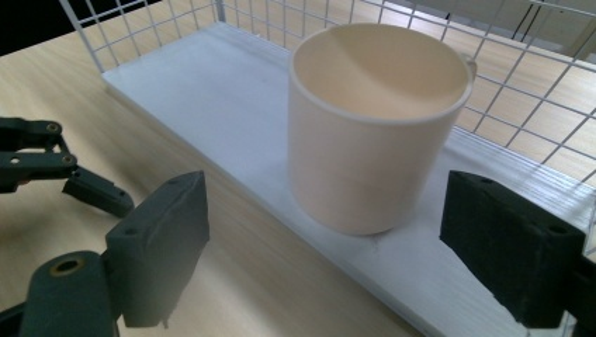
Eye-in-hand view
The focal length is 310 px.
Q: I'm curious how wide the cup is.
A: About 7.4 cm.
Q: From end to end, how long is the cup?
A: About 11.8 cm.
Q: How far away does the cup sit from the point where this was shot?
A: About 11.9 cm.
